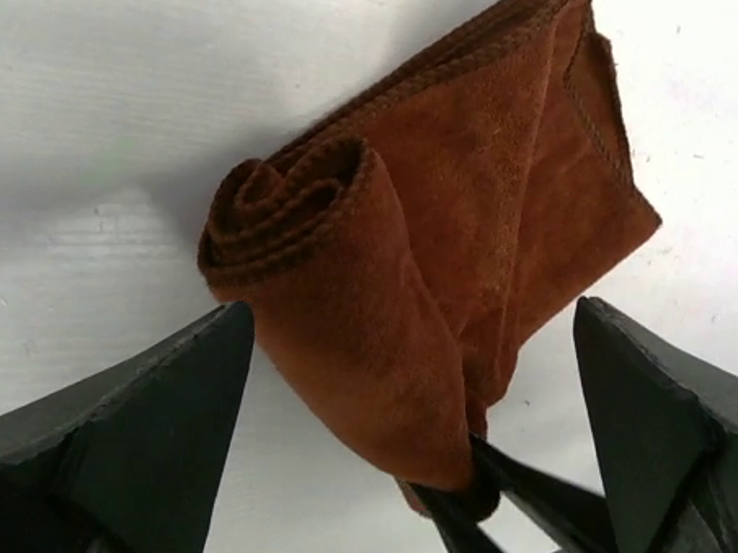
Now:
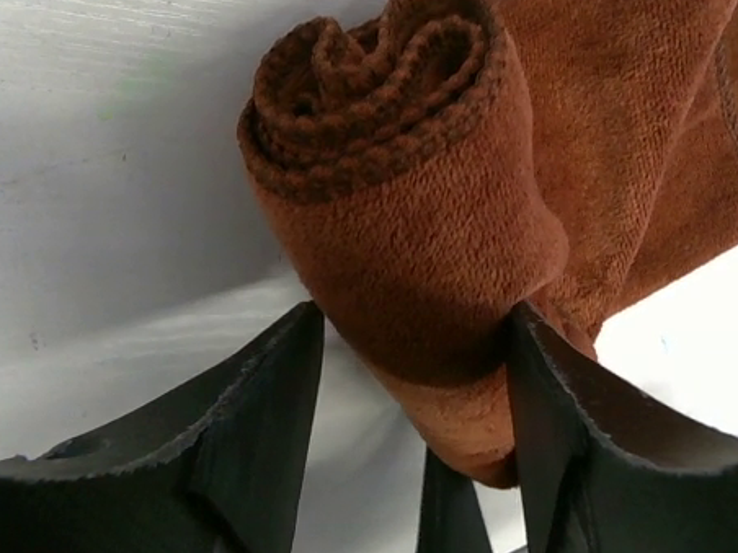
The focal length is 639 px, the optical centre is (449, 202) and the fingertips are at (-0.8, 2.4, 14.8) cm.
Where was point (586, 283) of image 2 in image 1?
[493, 304]
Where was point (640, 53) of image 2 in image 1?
[484, 135]
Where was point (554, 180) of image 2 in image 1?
[447, 231]
